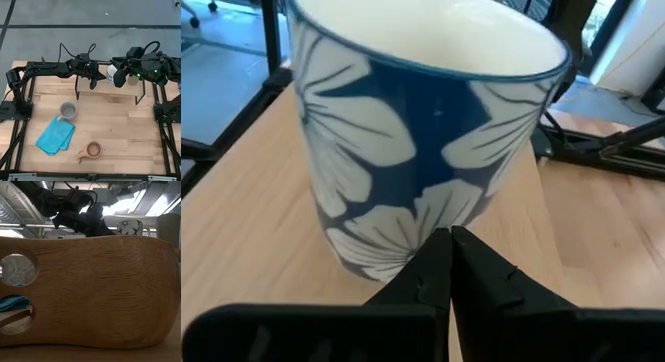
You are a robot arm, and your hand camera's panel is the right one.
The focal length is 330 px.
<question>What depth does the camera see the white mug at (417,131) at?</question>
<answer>8.2 cm</answer>
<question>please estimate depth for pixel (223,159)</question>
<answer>17.9 cm</answer>
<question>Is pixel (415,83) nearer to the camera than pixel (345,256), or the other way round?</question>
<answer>Pixel (415,83)</answer>
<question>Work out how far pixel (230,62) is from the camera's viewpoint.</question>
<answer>213.9 cm</answer>
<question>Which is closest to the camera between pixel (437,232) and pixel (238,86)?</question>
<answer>Pixel (437,232)</answer>
